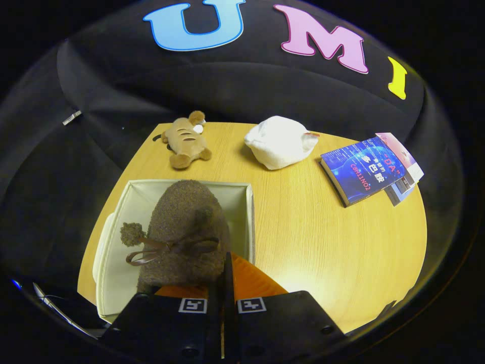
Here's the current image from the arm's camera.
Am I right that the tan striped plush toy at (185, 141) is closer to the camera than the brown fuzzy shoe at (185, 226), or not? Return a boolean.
False
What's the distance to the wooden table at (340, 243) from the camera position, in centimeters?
31.1cm.
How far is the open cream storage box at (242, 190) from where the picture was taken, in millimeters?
221mm.
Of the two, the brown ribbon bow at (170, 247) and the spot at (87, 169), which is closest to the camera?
The brown ribbon bow at (170, 247).
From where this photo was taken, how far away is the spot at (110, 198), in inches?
14.8in.
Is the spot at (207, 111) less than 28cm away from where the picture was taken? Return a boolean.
False
